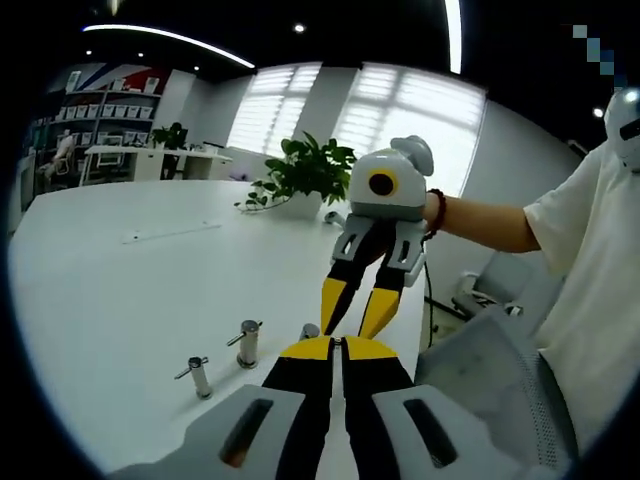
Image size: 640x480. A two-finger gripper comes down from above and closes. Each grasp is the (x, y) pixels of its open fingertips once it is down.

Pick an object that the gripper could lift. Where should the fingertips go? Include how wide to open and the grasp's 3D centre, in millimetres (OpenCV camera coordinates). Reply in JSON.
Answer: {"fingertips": [[228, 327], [266, 364]], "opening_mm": 64, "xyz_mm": [-97, 111, 198]}

